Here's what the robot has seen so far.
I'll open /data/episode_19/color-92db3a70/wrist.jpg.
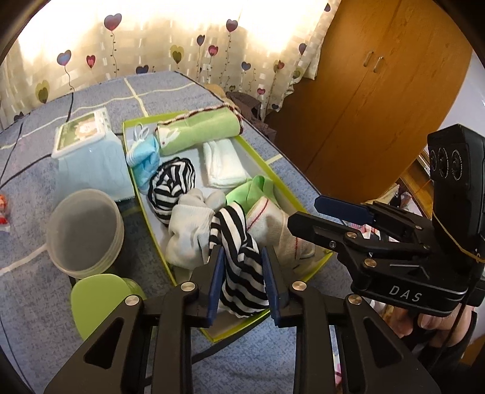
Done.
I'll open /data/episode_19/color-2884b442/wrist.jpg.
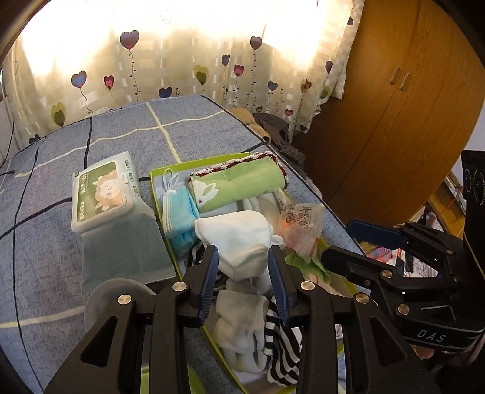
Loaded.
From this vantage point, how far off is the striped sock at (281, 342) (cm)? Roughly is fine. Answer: 11
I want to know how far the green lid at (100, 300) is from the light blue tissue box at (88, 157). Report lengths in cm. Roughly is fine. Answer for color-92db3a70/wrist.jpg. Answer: 12
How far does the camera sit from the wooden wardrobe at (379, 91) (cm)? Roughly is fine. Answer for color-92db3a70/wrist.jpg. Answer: 53
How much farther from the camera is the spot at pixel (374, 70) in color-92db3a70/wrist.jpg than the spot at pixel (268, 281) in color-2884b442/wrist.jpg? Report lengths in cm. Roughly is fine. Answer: 35
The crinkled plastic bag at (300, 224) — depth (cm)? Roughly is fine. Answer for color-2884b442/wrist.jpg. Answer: 17
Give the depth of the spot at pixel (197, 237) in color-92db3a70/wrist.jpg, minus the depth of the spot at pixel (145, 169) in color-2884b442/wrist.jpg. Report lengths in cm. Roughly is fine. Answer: -13
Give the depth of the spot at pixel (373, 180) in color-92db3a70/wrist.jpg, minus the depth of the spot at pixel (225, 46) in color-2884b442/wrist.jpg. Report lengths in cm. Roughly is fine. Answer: 30
